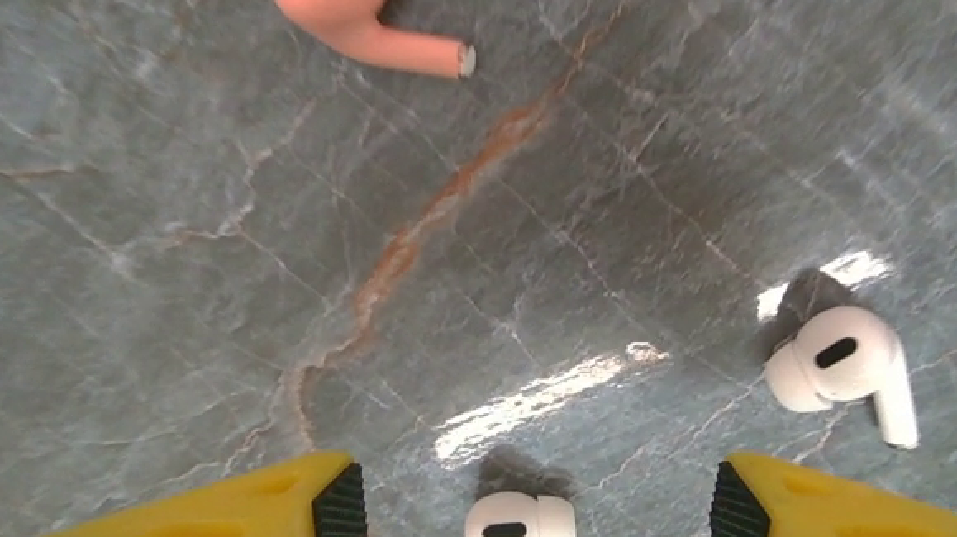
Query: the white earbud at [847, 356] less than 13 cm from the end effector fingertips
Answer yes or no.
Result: Yes
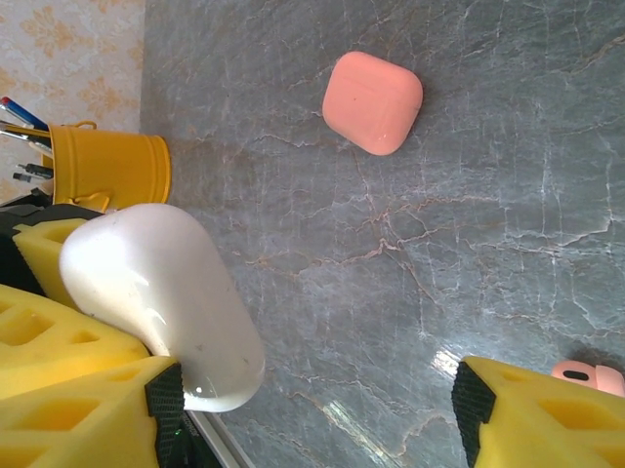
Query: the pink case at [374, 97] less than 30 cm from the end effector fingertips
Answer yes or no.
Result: Yes
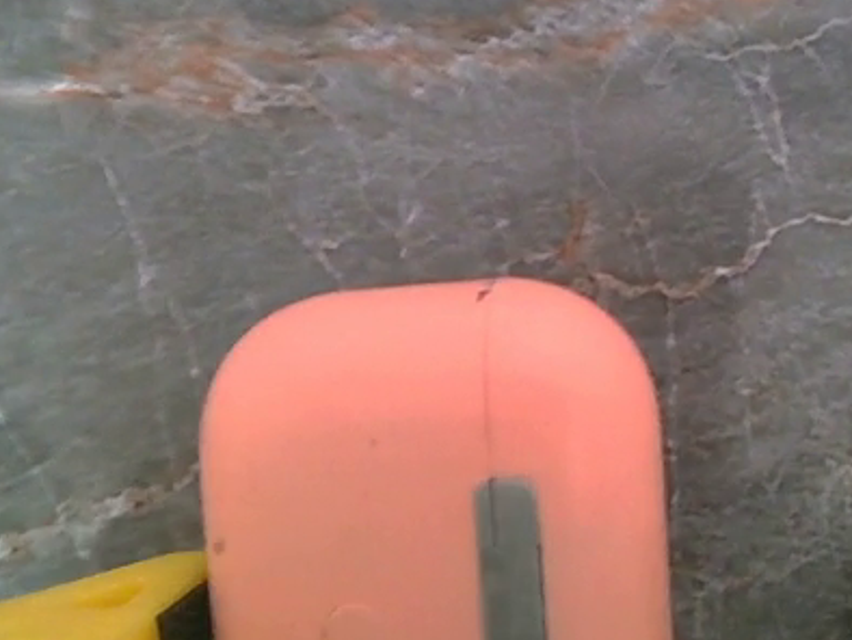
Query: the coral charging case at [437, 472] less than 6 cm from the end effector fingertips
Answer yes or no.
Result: Yes
